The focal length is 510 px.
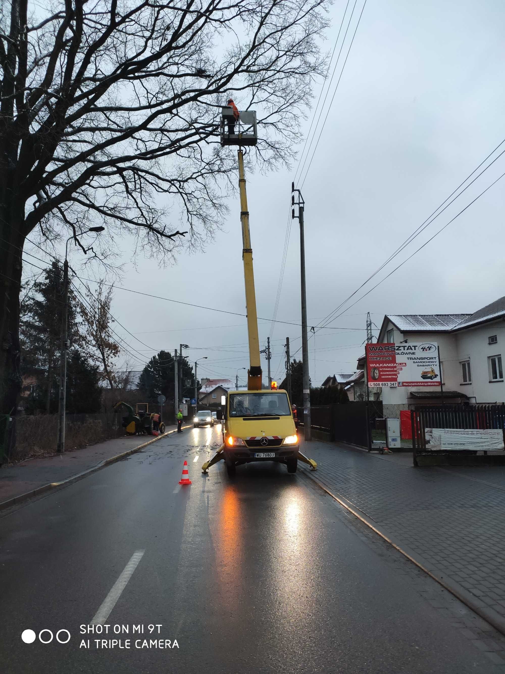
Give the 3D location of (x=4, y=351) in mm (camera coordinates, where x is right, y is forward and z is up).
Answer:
(-7564, 15523, -432)

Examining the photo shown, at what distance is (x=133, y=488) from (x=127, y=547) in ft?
16.1

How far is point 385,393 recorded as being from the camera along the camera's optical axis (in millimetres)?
33688

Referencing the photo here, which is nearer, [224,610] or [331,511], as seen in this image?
[224,610]

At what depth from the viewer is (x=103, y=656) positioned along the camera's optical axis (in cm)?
353

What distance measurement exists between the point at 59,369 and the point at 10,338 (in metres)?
19.5

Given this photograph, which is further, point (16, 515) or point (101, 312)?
point (101, 312)

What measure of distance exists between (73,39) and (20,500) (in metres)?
12.1

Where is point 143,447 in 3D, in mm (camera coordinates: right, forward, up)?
(-5075, 23578, -5104)

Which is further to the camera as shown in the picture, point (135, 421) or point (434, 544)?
point (135, 421)

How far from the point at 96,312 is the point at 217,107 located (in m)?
21.5

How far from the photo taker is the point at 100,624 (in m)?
4.00

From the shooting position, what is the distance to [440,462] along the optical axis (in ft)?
44.3

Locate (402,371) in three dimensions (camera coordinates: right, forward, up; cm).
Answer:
(938, 3177, -213)

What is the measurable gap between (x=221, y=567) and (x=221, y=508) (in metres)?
3.19

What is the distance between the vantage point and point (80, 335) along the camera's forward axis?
34844 millimetres

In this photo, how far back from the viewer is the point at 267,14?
14812 mm

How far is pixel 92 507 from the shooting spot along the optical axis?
29.3ft

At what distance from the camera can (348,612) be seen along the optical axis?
13.7 feet

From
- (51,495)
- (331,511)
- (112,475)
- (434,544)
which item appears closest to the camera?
(434,544)

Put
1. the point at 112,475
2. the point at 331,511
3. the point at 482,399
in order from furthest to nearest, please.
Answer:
1. the point at 482,399
2. the point at 112,475
3. the point at 331,511

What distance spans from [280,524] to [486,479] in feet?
19.4

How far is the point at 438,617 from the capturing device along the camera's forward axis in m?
4.13
